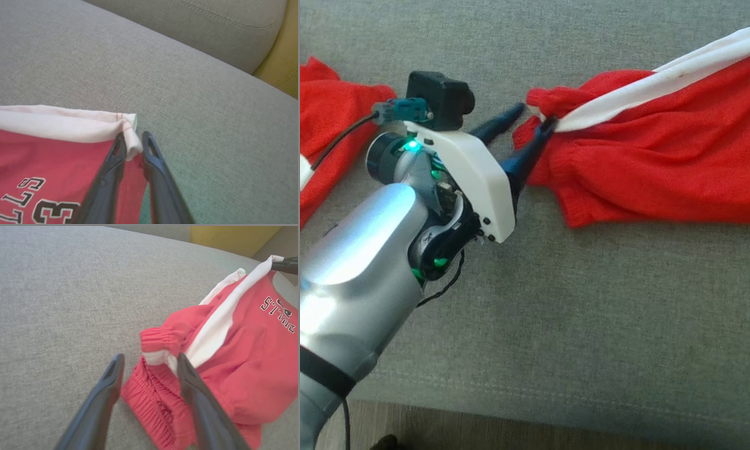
Measured from the camera, point (190, 144) is 159 millimeters away.
The distance between the camera and point (202, 117) comes out to 176 millimeters.
In this photo, of point (178, 138) and point (141, 28), the more distant one is point (141, 28).
Looking through the camera, point (219, 157) is about 158 millimeters away.
The z-distance from the camera to point (168, 45) is 227 millimeters.
